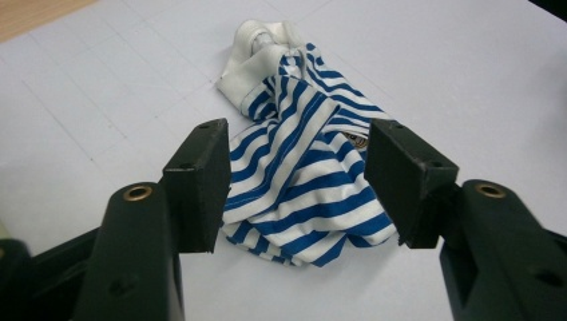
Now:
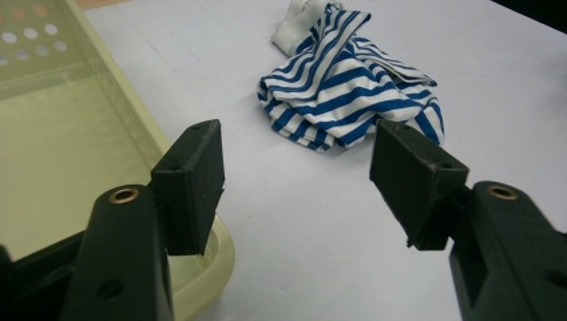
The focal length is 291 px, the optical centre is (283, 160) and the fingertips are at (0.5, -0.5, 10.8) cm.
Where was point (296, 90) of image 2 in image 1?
[251, 196]
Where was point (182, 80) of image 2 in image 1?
[106, 175]
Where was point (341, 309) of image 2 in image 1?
out of view
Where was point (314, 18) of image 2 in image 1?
[268, 68]
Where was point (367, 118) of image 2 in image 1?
[339, 236]
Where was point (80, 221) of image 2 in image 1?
out of view
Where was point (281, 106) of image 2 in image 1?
[233, 224]
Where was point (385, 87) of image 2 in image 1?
[363, 199]
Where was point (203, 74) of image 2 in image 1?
[133, 158]
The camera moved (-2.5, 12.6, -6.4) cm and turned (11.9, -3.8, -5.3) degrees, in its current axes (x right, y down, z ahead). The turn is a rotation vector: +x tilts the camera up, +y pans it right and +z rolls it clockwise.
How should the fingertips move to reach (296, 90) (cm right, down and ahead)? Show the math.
Match in image 1: (251, 196)
Lens distortion: small
Without the rotation = (251, 196) rotated by (-11.9, 3.8, 5.3) degrees = (263, 257)
Shift in y = 257 - 90 = 167 px
Pixels from centre = 257 - 160 = 97 px
Depth = (focal length * move down - pixels from centre * move ahead) / shift = (291 * 12.6 - 97 * (-6.4)) / 167 = (3666.6 - (-620.8)) / 167 = 4287.4 / 167 = 25.7 cm
Right of the camera = (x - centre x) * depth / focal length = (296 - 283) * 25.7 / 291 = 1.1 cm
Down from the camera = (y - centre y) * depth / focal length = (90 - 160) * 25.7 / 291 = -6.2 cm
Offset = (right, down, depth) - fingertips = (1.1, -6.2, 25.7) - (0.5, -0.5, 10.8) = (0.6, -5.7, 14.9) cm
Between the fingers? no
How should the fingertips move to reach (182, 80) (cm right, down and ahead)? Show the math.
Match in image 1: (106, 175)
Lens distortion: small
Without the rotation = (106, 175) rotated by (-11.9, 3.8, 5.3) degrees = (124, 220)
Shift in y = 220 - 80 = 140 px
Pixels from centre = 220 - 160 = 60 px
Depth = (focal length * move down - pixels from centre * move ahead) / shift = (291 * 12.6 - 60 * (-6.4)) / 140 = (3666.6 - (-384)) / 140 = 4050.6 / 140 = 28.9 cm
Right of the camera = (x - centre x) * depth / focal length = (182 - 283) * 28.9 / 291 = -10.0 cm
Down from the camera = (y - centre y) * depth / focal length = (80 - 160) * 28.9 / 291 = -7.9 cm
Offset = (right, down, depth) - fingertips = (-10.0, -7.9, 28.9) - (0.5, -0.5, 10.8) = (-10.5, -7.4, 18.1) cm
Between the fingers? no
